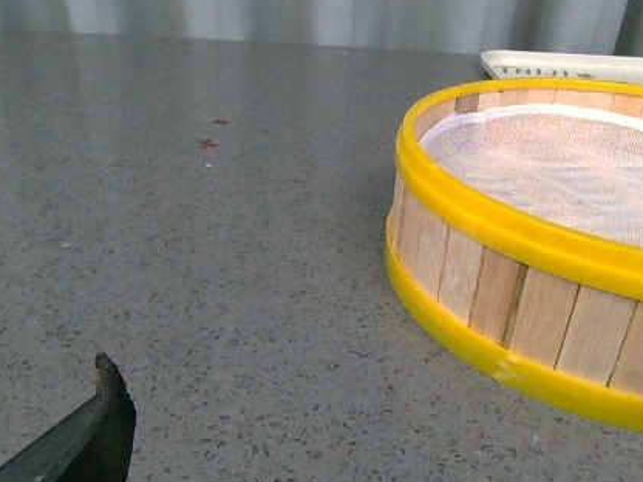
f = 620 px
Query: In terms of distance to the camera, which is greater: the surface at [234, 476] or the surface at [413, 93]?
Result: The surface at [413, 93].
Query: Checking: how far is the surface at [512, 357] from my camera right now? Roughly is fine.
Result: Around 22 centimetres.
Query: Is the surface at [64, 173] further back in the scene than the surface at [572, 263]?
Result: Yes.
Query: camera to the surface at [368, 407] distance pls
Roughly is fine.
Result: Around 21 centimetres.
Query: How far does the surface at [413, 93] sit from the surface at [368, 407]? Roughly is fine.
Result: Around 42 centimetres.
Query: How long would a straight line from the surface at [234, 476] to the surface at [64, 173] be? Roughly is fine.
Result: Around 26 centimetres.
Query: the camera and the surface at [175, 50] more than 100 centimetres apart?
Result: No.
